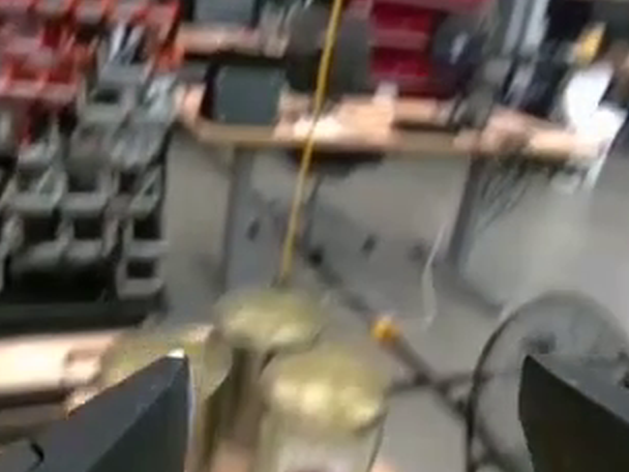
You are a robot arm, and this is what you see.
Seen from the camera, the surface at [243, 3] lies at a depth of 503.9 cm.
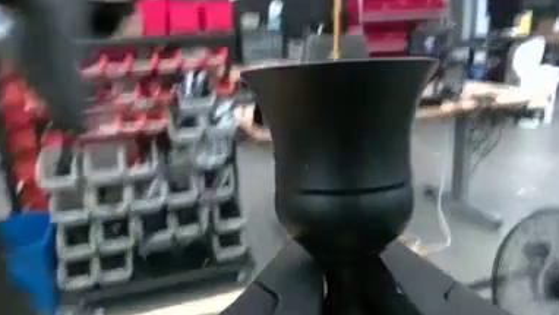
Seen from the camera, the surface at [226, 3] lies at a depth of 216.0 cm.
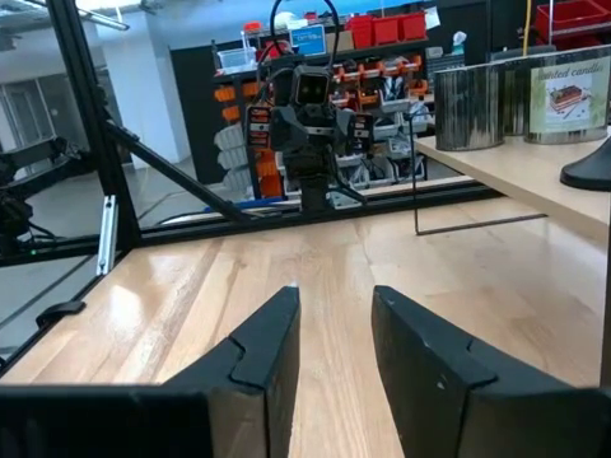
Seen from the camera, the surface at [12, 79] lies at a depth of 448.2 cm.
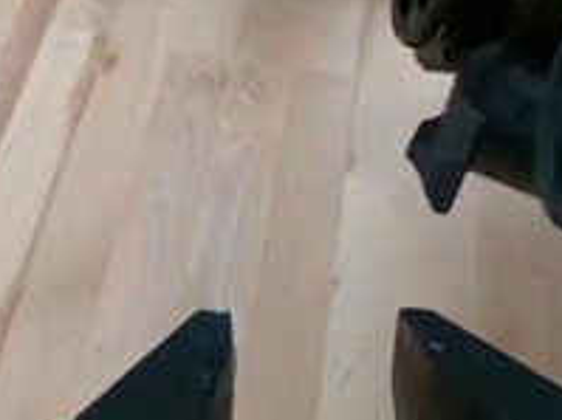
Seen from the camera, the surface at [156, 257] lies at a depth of 57.8 cm.
